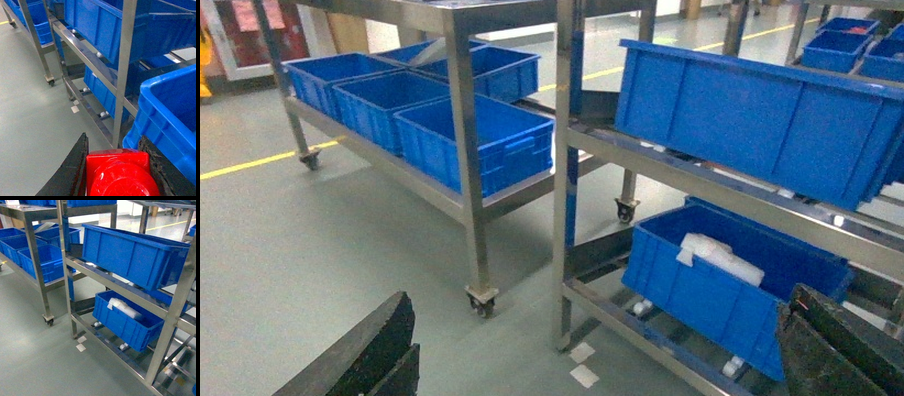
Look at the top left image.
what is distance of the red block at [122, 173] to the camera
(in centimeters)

6.9 cm

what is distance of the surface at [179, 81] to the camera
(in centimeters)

29.5 cm

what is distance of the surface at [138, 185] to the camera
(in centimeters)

6.0 cm

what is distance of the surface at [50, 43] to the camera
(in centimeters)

126.7 cm

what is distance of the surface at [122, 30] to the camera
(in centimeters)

37.1 cm

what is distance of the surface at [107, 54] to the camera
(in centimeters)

60.4 cm

